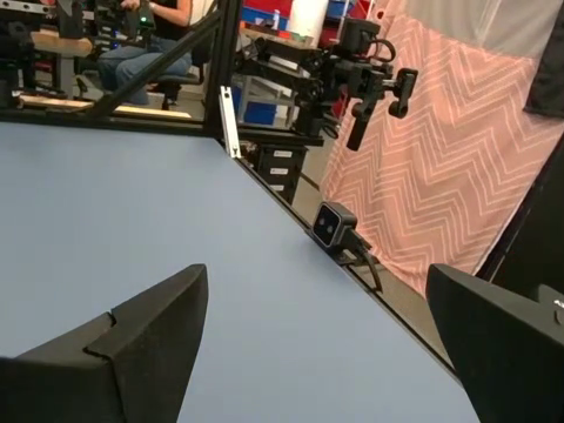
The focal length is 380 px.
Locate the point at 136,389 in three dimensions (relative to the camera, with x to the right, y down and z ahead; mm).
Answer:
(-26, 31, 66)

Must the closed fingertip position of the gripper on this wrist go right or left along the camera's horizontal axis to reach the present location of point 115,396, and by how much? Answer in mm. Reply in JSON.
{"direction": "left", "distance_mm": 37}

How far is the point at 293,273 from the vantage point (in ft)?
1.47

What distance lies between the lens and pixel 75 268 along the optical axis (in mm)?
362

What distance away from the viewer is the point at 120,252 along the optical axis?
0.40 m

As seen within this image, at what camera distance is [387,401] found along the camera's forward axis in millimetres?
301

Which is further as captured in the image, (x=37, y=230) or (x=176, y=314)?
(x=37, y=230)

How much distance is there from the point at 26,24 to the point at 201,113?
381mm

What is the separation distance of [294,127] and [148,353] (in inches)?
38.00

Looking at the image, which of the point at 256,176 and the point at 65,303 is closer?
the point at 65,303

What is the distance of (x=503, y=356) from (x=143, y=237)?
418 mm

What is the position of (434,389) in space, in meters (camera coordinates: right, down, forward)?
(0.133, 0.156, 0.329)

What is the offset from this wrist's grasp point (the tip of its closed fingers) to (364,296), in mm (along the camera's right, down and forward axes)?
(85, 78, 328)

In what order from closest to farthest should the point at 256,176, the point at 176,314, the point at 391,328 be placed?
the point at 176,314 < the point at 391,328 < the point at 256,176

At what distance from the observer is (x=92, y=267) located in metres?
0.37

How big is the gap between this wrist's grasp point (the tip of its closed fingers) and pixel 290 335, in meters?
0.26

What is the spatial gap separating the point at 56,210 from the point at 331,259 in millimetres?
341

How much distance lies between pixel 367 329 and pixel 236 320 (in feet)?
0.44

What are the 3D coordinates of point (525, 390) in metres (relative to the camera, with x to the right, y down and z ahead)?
(0.045, 0.033, 0.069)

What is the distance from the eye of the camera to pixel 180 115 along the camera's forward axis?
2.731 ft

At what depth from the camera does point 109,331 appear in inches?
2.61

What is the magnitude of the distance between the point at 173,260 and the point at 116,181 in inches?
8.22

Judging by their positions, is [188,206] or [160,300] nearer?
[160,300]

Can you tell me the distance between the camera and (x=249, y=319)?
355 millimetres

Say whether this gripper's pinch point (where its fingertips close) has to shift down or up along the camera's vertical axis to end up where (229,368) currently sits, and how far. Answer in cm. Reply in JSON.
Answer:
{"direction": "down", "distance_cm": 10.2}

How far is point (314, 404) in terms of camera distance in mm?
282

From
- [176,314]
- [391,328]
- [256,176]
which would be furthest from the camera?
[256,176]
